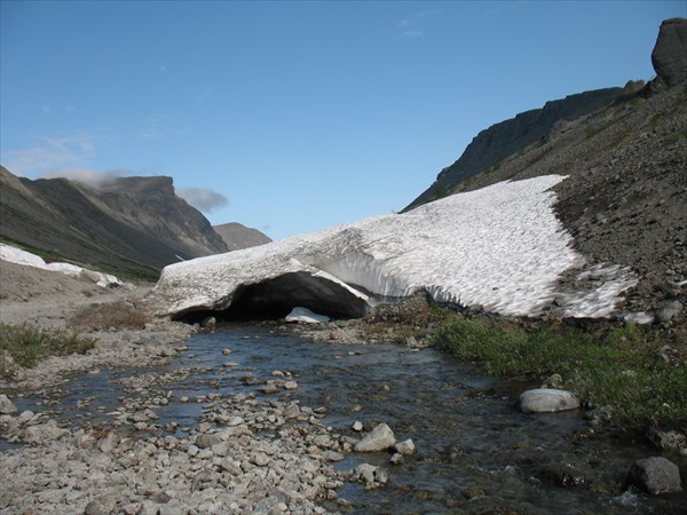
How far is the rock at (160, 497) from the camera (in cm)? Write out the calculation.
Opposite edges: (150, 497), (171, 497)
Actual span ≈ 25.0 cm
Span in the image = 171 − 150 = 21 px
Focal length ≈ 560 px
Depth = focal length × actual span / span in the image = 560 × 25.0 / 21 = 666.7 cm
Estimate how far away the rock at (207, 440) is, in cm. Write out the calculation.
Opposite edges: (194, 442), (219, 439)
Actual span ≈ 38.2 cm
Span in the image = √((219 − 194)² + (442 − 439)²) = 25 px
Depth = focal length × actual span / span in the image = 560 × 38.2 / 25 = 855.7 cm
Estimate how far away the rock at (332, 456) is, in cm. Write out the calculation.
Opposite edges: (322, 456), (344, 456)
Actual span ≈ 31.2 cm
Span in the image = 344 − 322 = 22 px
Depth = focal length × actual span / span in the image = 560 × 31.2 / 22 = 794.2 cm
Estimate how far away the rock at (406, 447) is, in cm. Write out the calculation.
Opposite edges: (393, 447), (415, 447)
Actual span ≈ 32.7 cm
Span in the image = 415 − 393 = 22 px
Depth = focal length × actual span / span in the image = 560 × 32.7 / 22 = 832.4 cm
